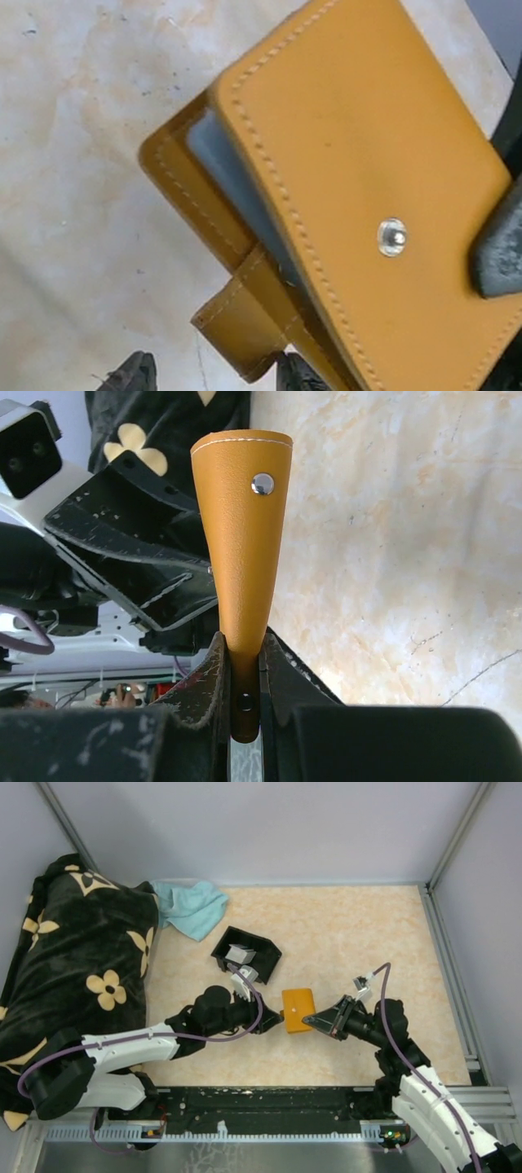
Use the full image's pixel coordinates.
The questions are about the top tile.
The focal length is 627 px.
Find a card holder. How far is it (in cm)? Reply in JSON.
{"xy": [357, 186], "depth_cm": 13.3}
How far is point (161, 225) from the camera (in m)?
0.30
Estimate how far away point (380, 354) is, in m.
0.14
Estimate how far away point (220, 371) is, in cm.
30.2
